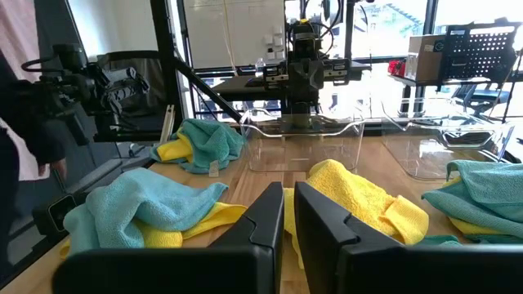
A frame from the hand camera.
Q1. Exercise: find the lateral displacement from the fingertips to the yellow towel located at <387, 212>. I need it in cm.
A1. Right: 12.8 centimeters.

Q2. How far does the teal microfiber towel located at <144, 196> sit to either side of the jaws? I need it in cm.
A2. Left: 15.5 centimeters.

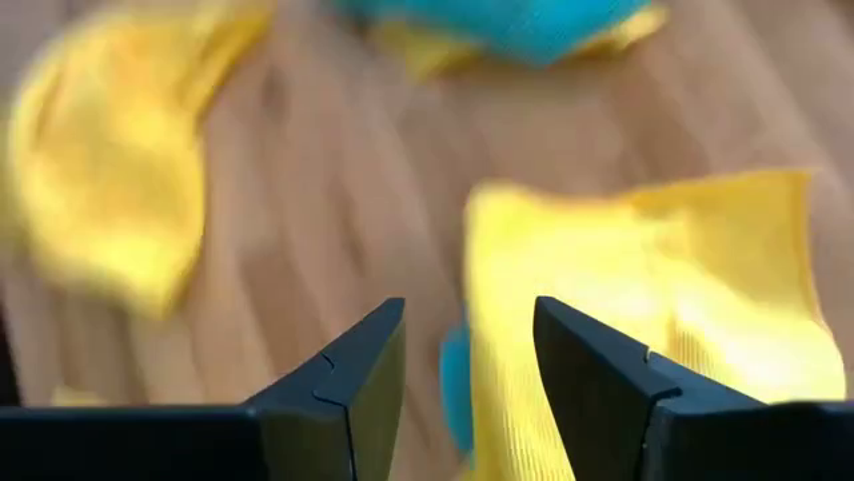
Q3. Exercise: find the lateral displacement from the fingertips to the teal microfiber towel located at <529, 31>. I need it in cm.
A3. Right: 4.1 centimeters.

Q4. How far does the yellow towel located at <123, 79> sit to either side of the jaws? I need it in cm.
A4. Left: 21.5 centimeters.

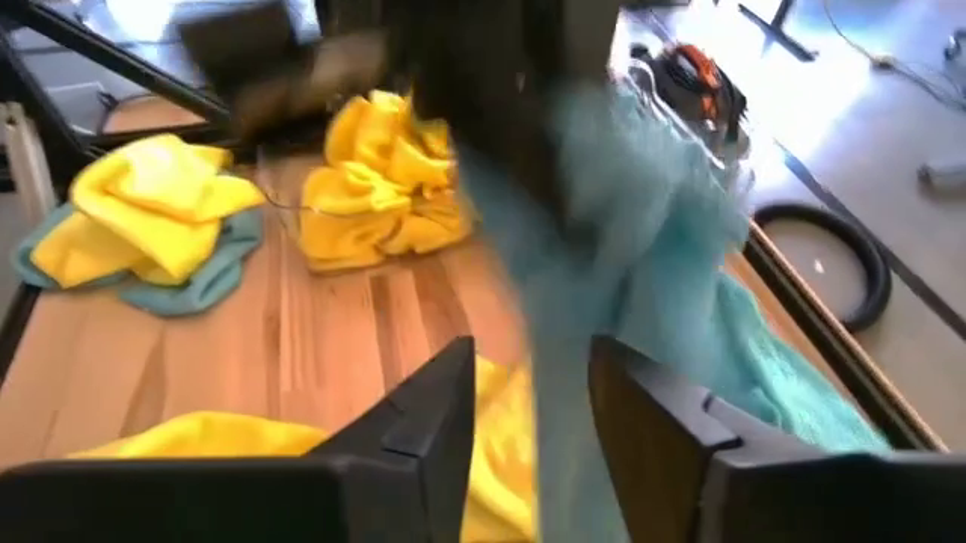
Q5. Exercise: find the lateral displacement from the fingertips to the teal-blue microfiber towel located at <645, 291>. I need it in cm.
A5. Right: 3.3 centimeters.

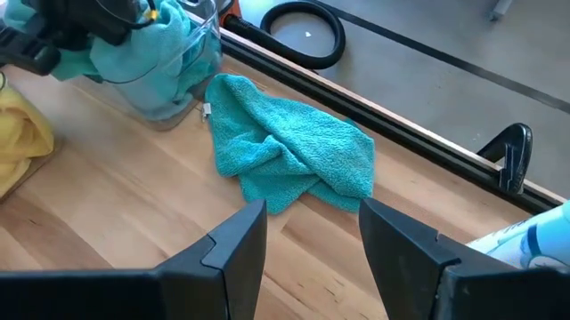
Q6. Exercise: find the lateral displacement from the fingertips to the teal cloth located at <166, 58>. I need it in cm.
A6. Left: 15.6 centimeters.

